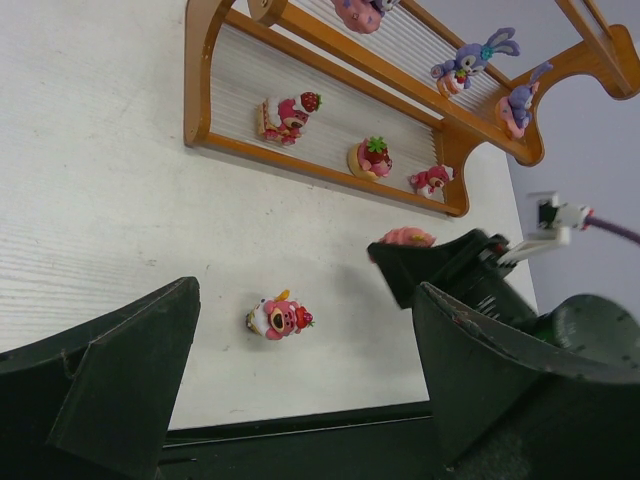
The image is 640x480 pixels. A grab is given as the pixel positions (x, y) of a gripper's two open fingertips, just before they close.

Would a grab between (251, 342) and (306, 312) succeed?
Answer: Yes

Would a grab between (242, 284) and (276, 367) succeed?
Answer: No

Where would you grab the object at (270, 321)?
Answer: [[262, 286], [290, 349]]

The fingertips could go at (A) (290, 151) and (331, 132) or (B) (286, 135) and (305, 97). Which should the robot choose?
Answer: B

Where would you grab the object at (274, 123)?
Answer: [[277, 95], [309, 128]]

